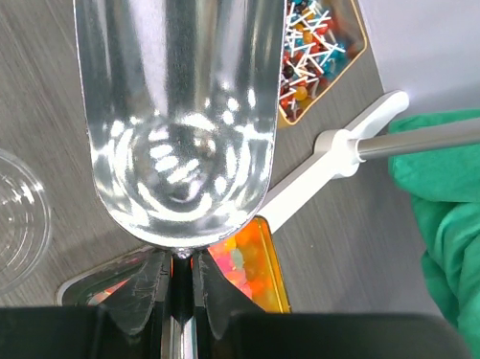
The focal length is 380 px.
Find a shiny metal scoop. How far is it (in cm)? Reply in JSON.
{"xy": [179, 58], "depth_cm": 11.7}
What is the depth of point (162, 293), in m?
0.097
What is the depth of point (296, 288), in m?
0.416
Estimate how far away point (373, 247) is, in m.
0.513
